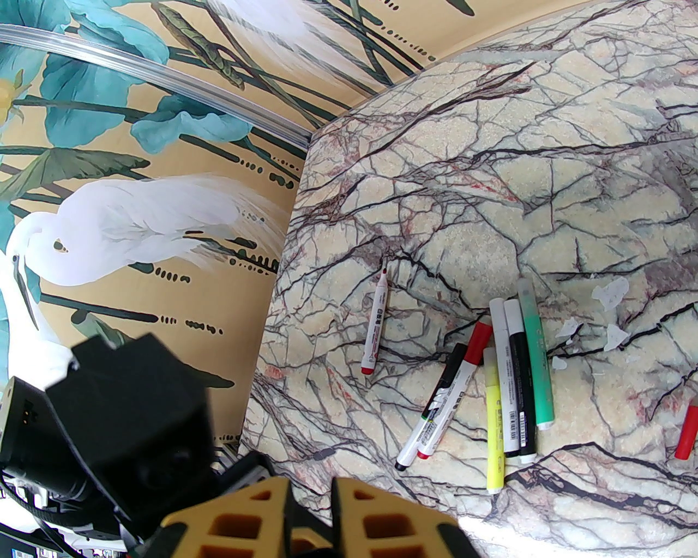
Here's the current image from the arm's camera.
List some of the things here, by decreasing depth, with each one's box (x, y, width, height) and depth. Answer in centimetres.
white marker: [361, 266, 27, 109], 42.0 cm
black marker: [395, 343, 72, 128], 32.9 cm
white marker: [394, 416, 35, 55], 32.9 cm
white marker: [417, 317, 75, 142], 31.2 cm
red marker cap: [464, 317, 29, 49], 30.6 cm
black marker: [504, 299, 33, 165], 27.2 cm
white marker: [489, 298, 31, 159], 25.8 cm
yellow highlighter: [483, 348, 21, 146], 25.0 cm
white paper scrap: [551, 356, 17, 14], 24.4 cm
white paper scrap: [556, 317, 25, 20], 24.3 cm
green marker: [518, 277, 37, 153], 22.9 cm
white paper scrap: [592, 277, 37, 34], 21.6 cm
white paper scrap: [604, 324, 25, 27], 20.4 cm

